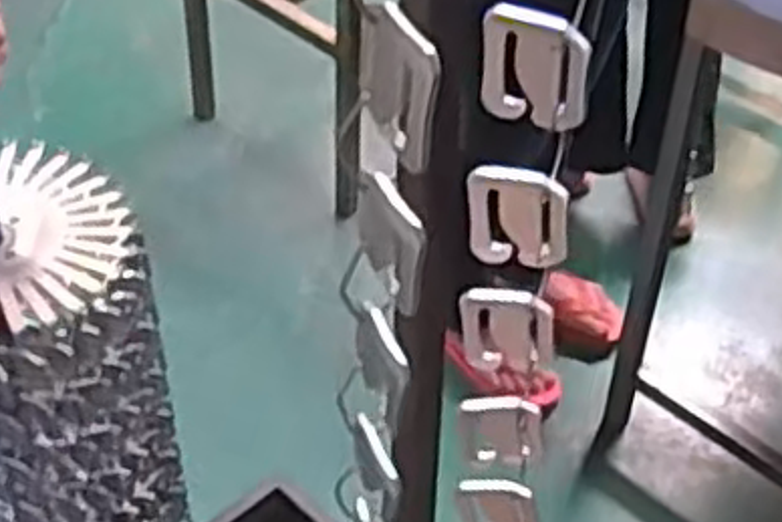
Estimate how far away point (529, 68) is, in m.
0.370
